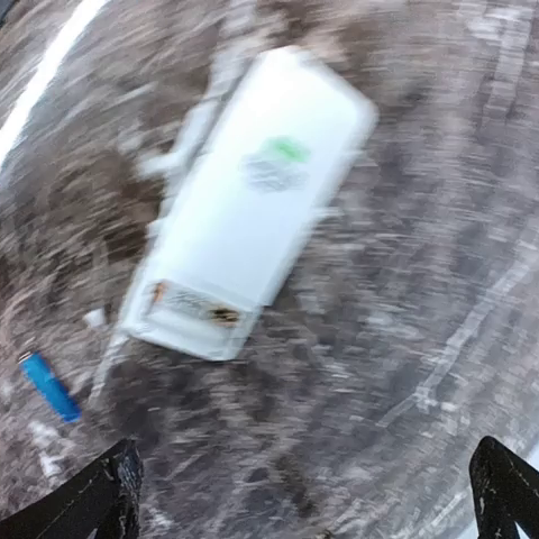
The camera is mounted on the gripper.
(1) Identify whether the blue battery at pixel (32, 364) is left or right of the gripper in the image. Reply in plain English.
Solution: Relative to the end effector, the blue battery at pixel (32, 364) falls on the left.
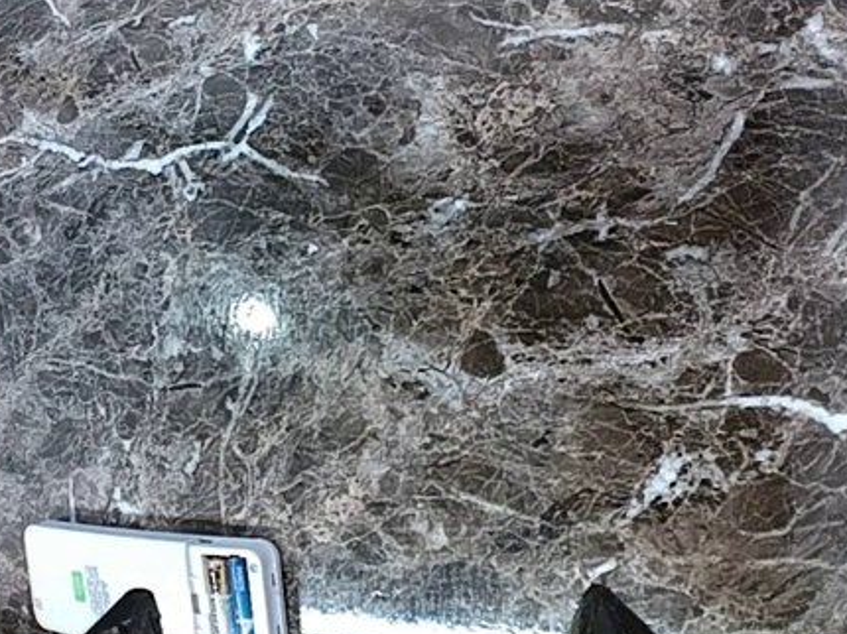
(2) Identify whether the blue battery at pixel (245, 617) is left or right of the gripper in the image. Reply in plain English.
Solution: Relative to the end effector, the blue battery at pixel (245, 617) falls on the left.
